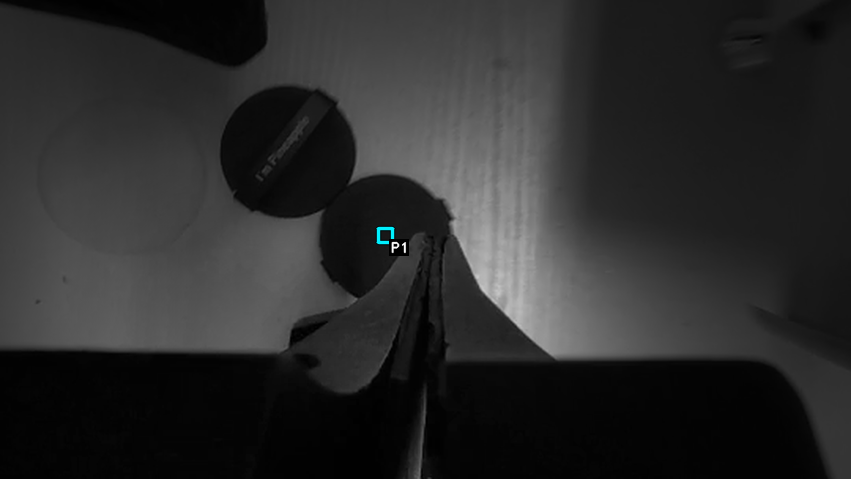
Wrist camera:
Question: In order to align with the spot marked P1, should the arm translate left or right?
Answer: left

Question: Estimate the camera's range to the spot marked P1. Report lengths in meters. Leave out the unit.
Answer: 0.244

